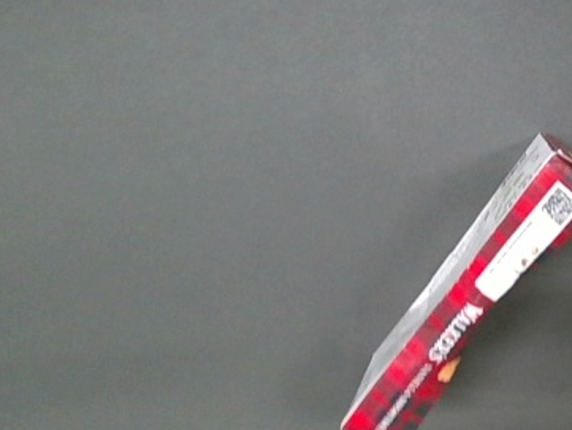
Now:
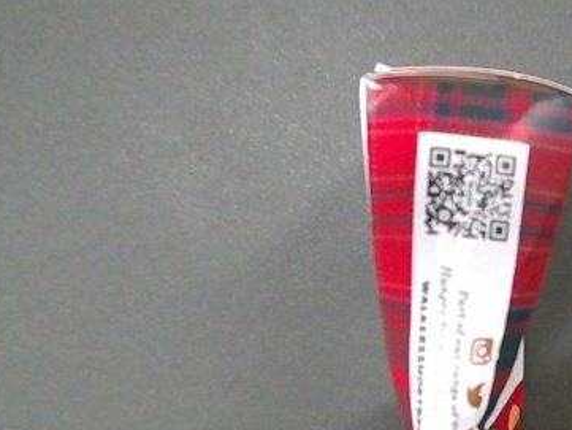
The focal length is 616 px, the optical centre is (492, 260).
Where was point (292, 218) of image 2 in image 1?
[422, 141]
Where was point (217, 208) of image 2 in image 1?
[387, 125]
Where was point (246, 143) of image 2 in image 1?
[412, 98]
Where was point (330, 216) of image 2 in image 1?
[440, 146]
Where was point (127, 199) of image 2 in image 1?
[345, 106]
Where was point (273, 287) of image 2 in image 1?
[401, 171]
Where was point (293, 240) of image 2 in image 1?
[419, 152]
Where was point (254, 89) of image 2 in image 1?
[424, 74]
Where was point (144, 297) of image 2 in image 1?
[337, 156]
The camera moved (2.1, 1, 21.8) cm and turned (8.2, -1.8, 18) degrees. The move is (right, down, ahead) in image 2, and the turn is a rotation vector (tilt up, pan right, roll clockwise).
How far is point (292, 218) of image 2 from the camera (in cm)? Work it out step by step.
In image 1: (422, 141)
Lens distortion: small
Corrected for the turn = (422, 141) rotated by (-8.2, 1.8, -18) degrees = (423, 253)
Shift in x = 423 - 292 = 131 px
Pixels from centre = 423 - 492 = -69 px
Depth = (focal length * move right - pixels from centre * move ahead) / shift = (616 * 2.1 - (-69) * 21.8) / 131 = (1293.6 - (-1504.2)) / 131 = 2797.8 / 131 = 21.4 cm
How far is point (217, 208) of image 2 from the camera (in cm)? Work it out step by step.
In image 1: (387, 125)
Lens distortion: small
Corrected for the turn = (387, 125) rotated by (-8.2, 1.8, -18) degrees = (386, 249)
Shift in x = 386 - 217 = 169 px
Pixels from centre = 386 - 492 = -106 px
Depth = (focal length * move right - pixels from centre * move ahead) / shift = (616 * 2.1 - (-106) * 21.8) / 169 = (1293.6 - (-2310.8)) / 169 = 3604.4 / 169 = 21.3 cm
